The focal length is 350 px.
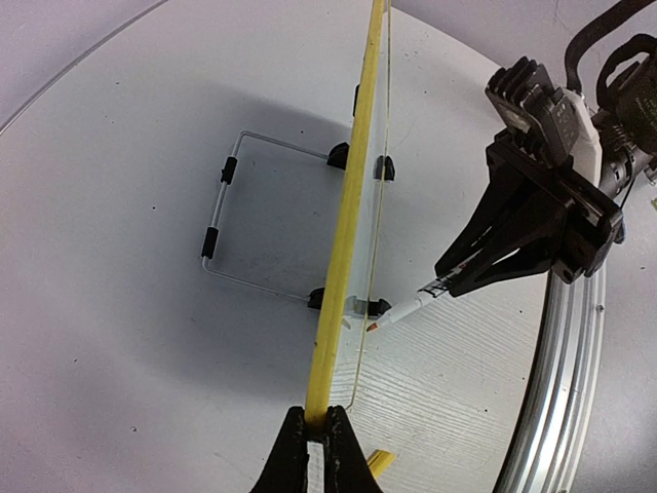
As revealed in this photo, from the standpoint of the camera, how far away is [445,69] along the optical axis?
19.91 inches

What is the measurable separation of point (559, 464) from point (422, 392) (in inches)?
8.07

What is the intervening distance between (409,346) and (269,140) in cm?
25.8

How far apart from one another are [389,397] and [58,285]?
12.74 inches

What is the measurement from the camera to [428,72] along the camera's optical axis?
489 millimetres

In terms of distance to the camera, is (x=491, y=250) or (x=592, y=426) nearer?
(x=491, y=250)

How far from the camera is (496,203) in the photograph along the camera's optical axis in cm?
19.4

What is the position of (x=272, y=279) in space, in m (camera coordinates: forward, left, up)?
(0.310, 0.042, -0.035)

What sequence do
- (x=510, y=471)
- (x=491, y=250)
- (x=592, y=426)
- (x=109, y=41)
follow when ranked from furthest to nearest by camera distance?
(x=109, y=41), (x=592, y=426), (x=510, y=471), (x=491, y=250)

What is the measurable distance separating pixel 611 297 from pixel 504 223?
1.197ft

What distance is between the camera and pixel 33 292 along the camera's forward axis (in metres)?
0.254

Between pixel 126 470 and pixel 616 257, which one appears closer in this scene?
pixel 126 470

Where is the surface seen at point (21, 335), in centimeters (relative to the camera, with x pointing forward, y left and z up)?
(23.6, 28.0, -8.9)

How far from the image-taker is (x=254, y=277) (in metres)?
0.307

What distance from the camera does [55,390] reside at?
226 mm

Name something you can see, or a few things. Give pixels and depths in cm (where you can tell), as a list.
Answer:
- marker [406, 308]
- whiteboard [347, 221]: 9.9 cm

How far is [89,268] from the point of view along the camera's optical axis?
277 mm

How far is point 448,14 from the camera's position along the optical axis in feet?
1.820
